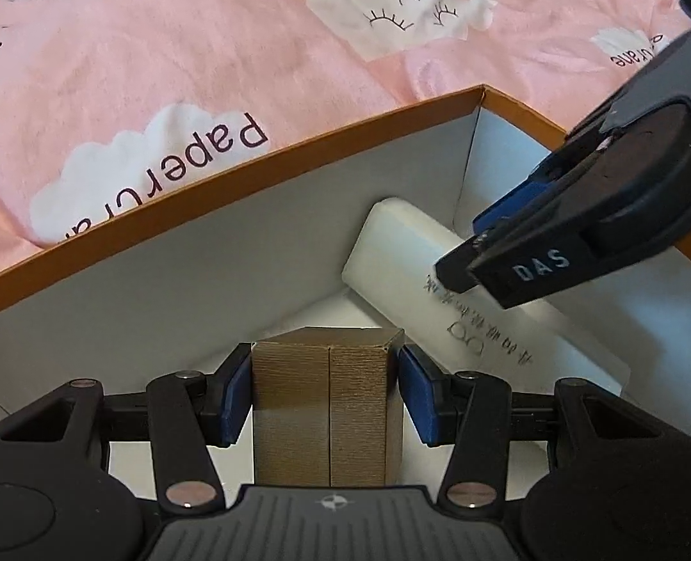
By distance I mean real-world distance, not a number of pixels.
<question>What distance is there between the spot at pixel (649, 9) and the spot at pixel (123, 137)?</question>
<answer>roughly 65.4 cm</answer>
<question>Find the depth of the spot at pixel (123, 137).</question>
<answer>roughly 28.0 cm</answer>
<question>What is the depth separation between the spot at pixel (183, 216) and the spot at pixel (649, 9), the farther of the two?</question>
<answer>roughly 28.5 cm</answer>
